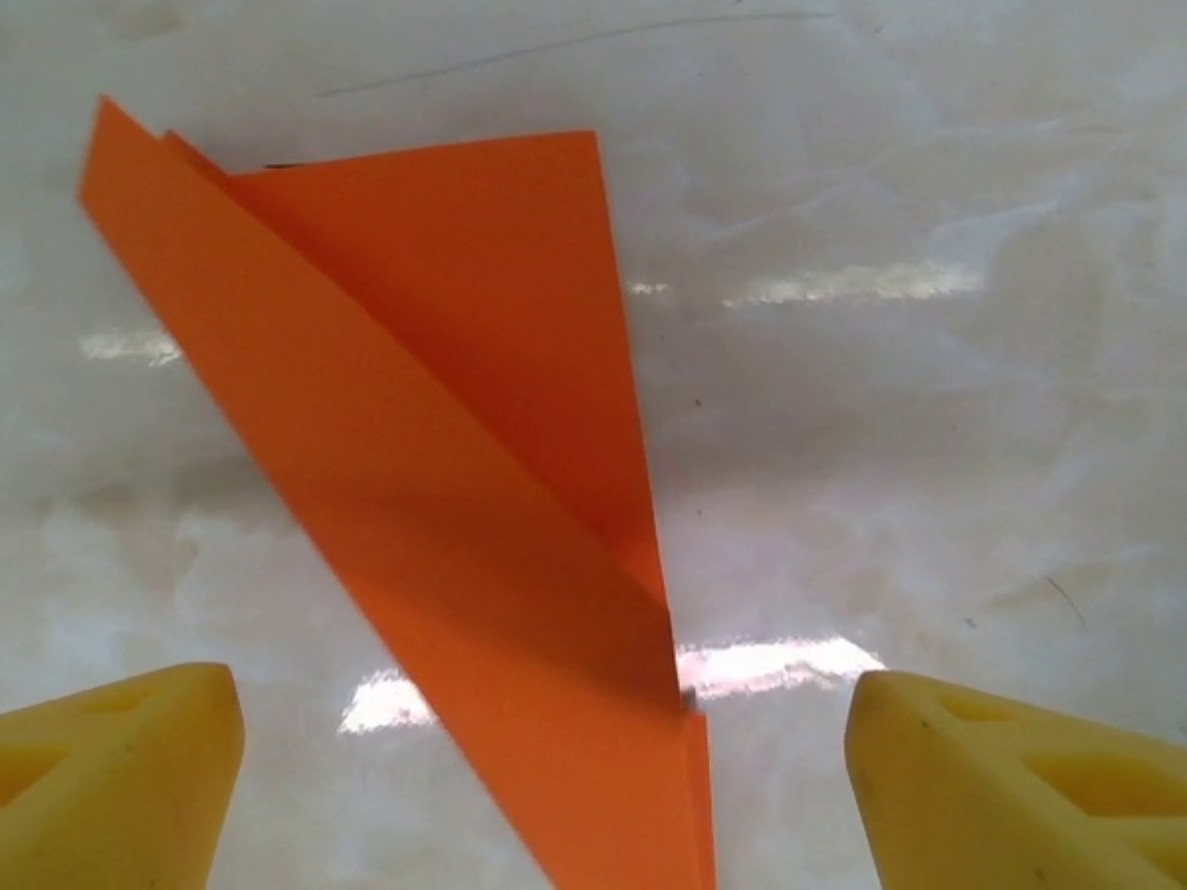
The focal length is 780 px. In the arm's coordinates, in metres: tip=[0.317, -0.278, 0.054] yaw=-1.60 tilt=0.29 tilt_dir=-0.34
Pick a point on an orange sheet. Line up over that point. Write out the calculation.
Orange sheet: at (401, 320)
Spot straight below the gripper: (525, 578)
Gap right in the image ≈ -0.019 m
Gap up in the image ≈ 0.044 m
Image right, in the arm's axes = (cos(yaw), sin(yaw)) = (cos(-1.60), sin(-1.60)) = (-0.029, -1.000)
Image up, in the arm's axes = (-sin(yaw), cos(yaw)) = (1.000, -0.029)
Move = gap right · image right + gap up · image up = -0.019 · (-0.029, -1.000) + 0.044 · (1.000, -0.029) = (0.045, 0.018) m
Goal = tip + move = (0.317, -0.278) + (0.045, 0.018) = (0.362, -0.260) m
Distance to move = √(0.045² + 0.018²) = 0.048 m
Lined up before the move (within 0.02 m)? 0.048 ≥ 0.02, so no
